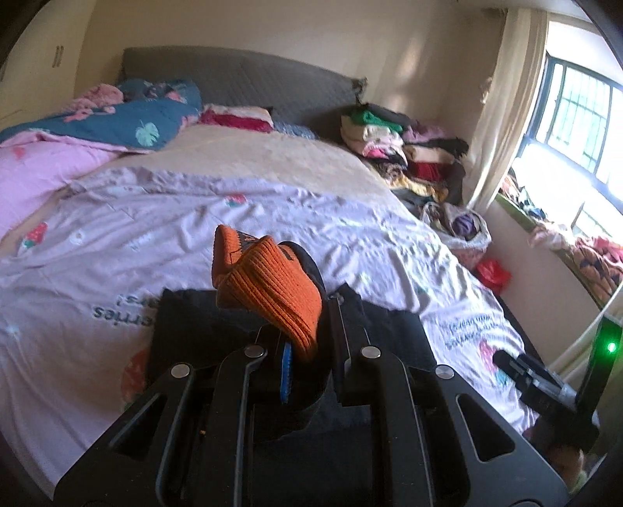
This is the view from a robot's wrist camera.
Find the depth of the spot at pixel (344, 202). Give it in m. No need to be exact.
About 0.7 meters.

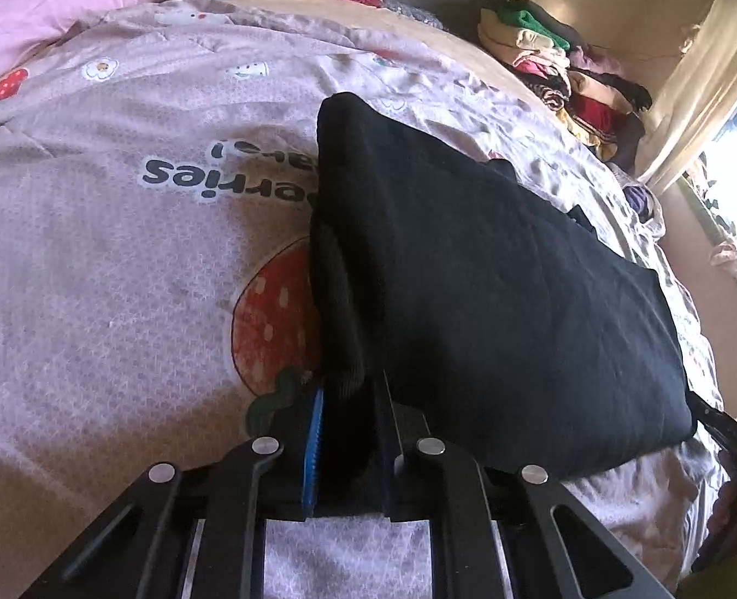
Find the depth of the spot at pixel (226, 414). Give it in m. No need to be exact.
About 0.1 meters.

